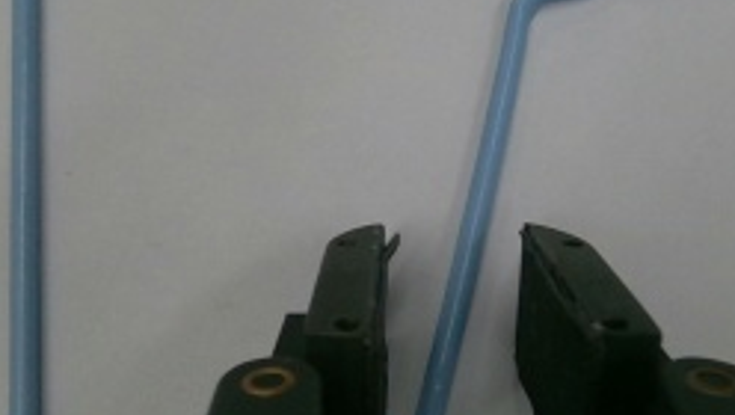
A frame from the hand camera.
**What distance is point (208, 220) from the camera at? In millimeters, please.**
about 118 millimetres

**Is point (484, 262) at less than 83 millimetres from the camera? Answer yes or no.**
no

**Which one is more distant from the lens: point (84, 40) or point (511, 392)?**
point (84, 40)

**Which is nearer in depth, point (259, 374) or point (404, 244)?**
point (259, 374)

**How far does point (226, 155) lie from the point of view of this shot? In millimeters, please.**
about 121 millimetres

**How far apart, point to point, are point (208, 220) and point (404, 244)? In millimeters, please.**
about 36 millimetres

